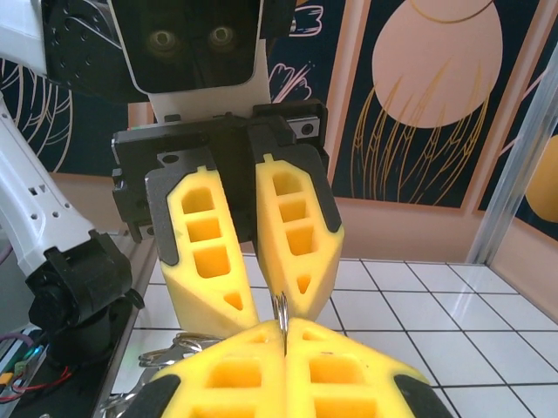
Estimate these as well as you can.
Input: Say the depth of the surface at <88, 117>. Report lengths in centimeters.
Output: 59.2 cm
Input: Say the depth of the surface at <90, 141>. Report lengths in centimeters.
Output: 60.9 cm
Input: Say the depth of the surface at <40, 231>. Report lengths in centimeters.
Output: 32.6 cm
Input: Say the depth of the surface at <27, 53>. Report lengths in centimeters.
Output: 23.8 cm
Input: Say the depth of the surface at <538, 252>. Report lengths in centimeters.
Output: 69.4 cm
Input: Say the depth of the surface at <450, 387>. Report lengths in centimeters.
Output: 44.0 cm
